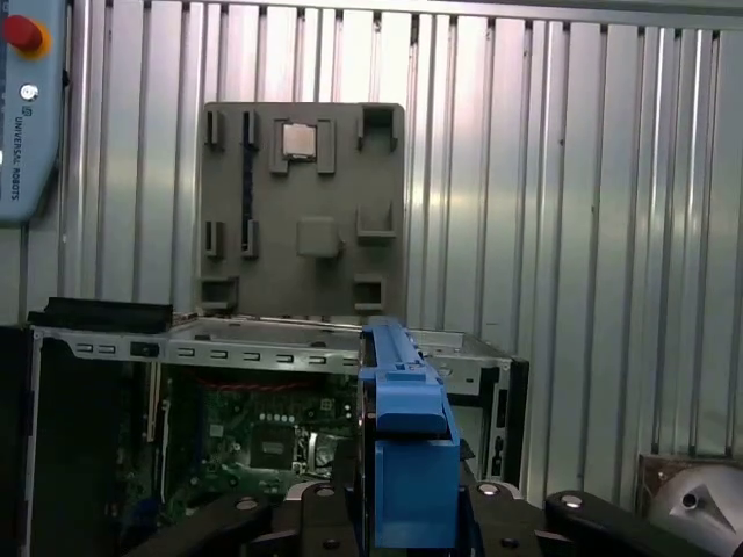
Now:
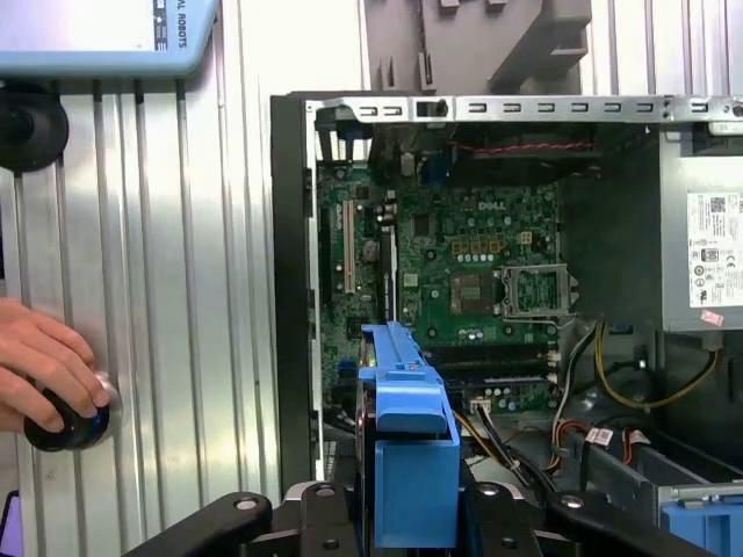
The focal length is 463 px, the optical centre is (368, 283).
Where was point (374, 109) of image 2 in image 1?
[90, 346]
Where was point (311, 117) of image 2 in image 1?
[38, 344]
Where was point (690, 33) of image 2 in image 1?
[524, 207]
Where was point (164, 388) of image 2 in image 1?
out of view
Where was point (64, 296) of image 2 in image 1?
out of view
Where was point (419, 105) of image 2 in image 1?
[133, 344]
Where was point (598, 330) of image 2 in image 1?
hidden
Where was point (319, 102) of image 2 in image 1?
[48, 331]
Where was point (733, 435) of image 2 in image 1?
out of view
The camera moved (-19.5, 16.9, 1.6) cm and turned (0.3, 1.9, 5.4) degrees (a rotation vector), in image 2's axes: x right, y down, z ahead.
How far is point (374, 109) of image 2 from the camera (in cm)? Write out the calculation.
Same point in image 1: (90, 346)
Lens distortion: small
With the camera's turn undone = (90, 346) rotated by (-0.3, -1.9, -5.4) degrees = (76, 377)
Shift in x = 76 - 374 = -298 px
Pixels from centre = 76 - 368 = -292 px
Depth = (focal length × move right - pixels from centre × move ahead) / shift = (463 × (-19.5) - (-292) × 1.6) / (-298) = (-9028.5 - (-467.2)) / (-298) = -8561.3 / (-298) = 28.7 cm
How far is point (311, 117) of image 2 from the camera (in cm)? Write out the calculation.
Same point in image 1: (38, 344)
Lens distortion: small
With the camera's turn undone = (38, 344) rotated by (-0.3, -1.9, -5.4) degrees = (22, 380)
Shift in x = 22 - 311 = -289 px
Pixels from centre = 22 - 368 = -346 px
Depth = (focal length × move right - pixels from centre × move ahead) / shift = (463 × (-19.5) - (-346) × 1.6) / (-289) = (-9028.5 - (-553.6)) / (-289) = -8474.9 / (-289) = 29.3 cm
